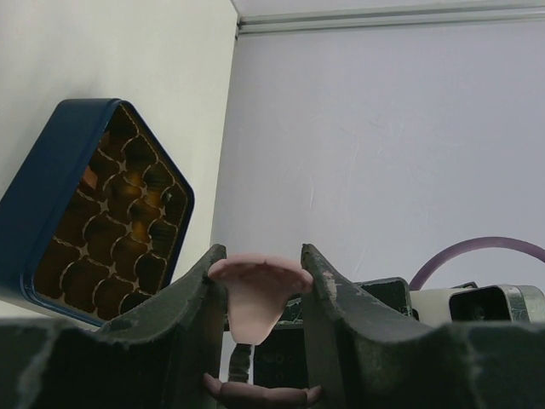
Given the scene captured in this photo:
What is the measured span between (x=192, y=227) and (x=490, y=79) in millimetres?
604

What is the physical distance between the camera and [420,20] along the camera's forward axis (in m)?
0.715

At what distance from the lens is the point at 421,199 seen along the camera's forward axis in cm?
67.9

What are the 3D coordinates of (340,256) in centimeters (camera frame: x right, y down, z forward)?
(12.7, 9.9, 69.7)

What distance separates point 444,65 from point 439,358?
79.2cm

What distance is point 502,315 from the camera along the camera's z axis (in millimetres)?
172

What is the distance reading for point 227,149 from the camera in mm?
779

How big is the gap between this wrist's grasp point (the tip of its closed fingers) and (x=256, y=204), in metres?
0.600

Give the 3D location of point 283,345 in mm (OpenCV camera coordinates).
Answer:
(6, 83, 215)

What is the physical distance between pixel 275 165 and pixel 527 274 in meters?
0.485

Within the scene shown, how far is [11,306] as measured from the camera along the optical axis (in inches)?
11.44

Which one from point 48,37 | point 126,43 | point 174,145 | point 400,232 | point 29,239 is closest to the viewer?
point 29,239

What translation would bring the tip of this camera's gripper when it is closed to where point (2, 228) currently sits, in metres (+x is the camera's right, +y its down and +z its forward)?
(-0.191, -0.002, 0.111)

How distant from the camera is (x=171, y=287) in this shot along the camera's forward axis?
0.098 meters

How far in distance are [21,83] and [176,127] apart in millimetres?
244

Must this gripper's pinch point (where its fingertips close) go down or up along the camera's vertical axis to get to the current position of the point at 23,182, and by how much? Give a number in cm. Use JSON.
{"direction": "up", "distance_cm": 3.6}

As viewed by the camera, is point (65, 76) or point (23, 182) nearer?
point (23, 182)

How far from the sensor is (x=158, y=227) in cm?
41.5

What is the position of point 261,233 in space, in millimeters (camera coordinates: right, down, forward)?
(-24, 59, 737)

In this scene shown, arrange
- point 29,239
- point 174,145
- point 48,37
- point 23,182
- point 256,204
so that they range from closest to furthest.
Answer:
1. point 29,239
2. point 23,182
3. point 48,37
4. point 174,145
5. point 256,204

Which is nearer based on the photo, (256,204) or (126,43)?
(126,43)

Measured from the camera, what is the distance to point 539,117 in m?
0.656

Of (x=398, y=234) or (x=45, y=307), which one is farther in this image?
(x=398, y=234)

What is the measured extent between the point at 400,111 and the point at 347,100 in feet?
0.341

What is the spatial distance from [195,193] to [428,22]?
0.562 meters

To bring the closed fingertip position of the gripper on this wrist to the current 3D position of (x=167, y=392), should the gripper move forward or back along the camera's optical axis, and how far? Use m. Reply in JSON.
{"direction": "back", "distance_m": 0.097}

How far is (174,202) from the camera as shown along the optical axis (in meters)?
0.450
